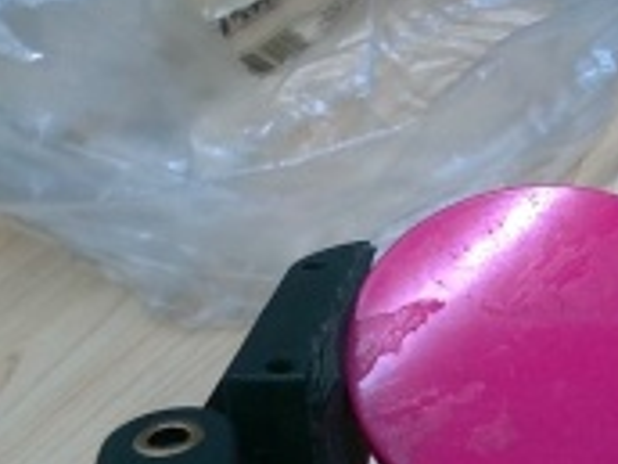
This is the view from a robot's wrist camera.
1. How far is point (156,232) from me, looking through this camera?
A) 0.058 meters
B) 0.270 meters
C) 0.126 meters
B) 0.270 meters
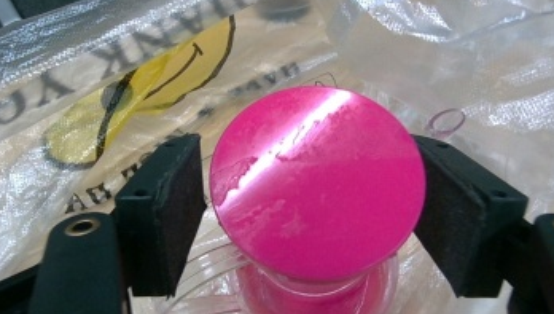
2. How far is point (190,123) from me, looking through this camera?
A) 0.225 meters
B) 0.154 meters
A) 0.225 meters
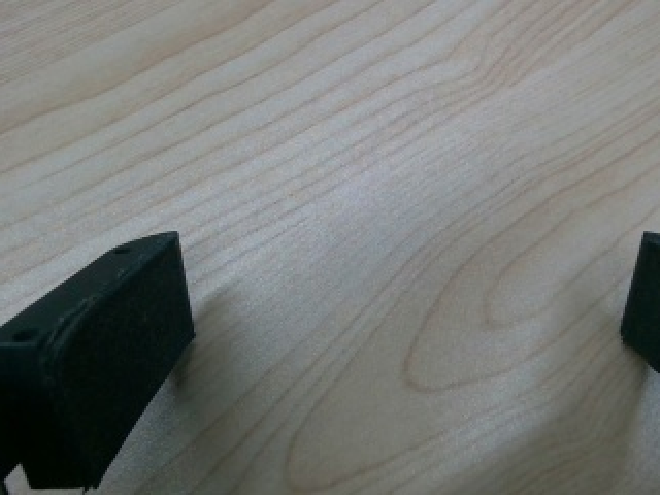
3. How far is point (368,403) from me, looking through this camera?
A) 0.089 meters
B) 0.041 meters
A) 0.089 meters
